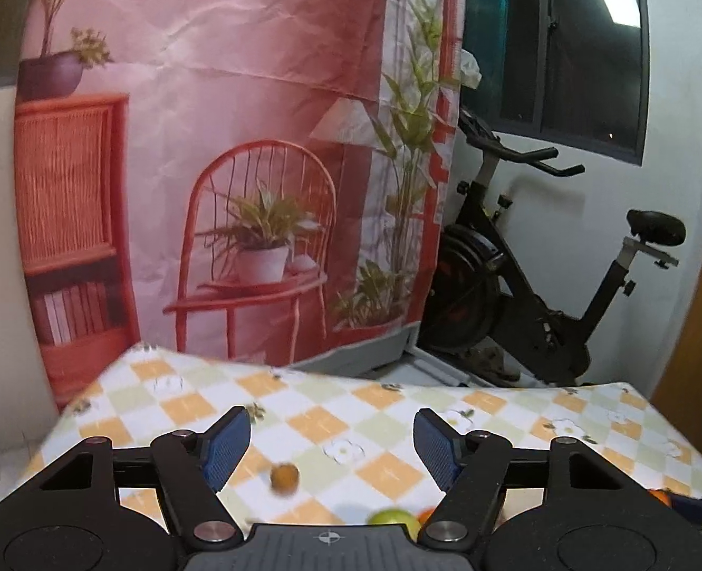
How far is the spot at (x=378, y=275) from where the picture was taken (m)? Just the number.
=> 1.223
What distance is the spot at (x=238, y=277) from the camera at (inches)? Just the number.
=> 34.3
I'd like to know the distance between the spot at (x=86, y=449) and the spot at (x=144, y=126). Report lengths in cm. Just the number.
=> 69.9
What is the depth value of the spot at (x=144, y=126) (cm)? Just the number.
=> 60.8
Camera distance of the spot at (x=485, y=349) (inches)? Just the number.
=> 59.3
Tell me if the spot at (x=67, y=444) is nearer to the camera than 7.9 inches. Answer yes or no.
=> no
